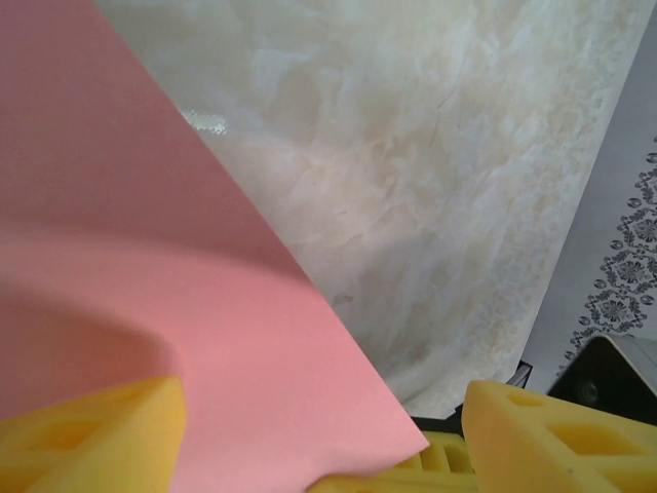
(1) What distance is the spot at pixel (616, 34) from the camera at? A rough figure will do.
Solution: 36 centimetres
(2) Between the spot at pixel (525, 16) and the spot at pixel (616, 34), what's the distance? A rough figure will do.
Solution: 22 centimetres
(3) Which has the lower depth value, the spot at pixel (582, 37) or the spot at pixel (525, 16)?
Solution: the spot at pixel (525, 16)
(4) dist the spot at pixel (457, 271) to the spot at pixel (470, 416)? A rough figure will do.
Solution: 20 centimetres
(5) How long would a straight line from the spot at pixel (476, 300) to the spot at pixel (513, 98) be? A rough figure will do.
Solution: 16 centimetres
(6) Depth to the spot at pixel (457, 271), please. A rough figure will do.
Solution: 28 centimetres
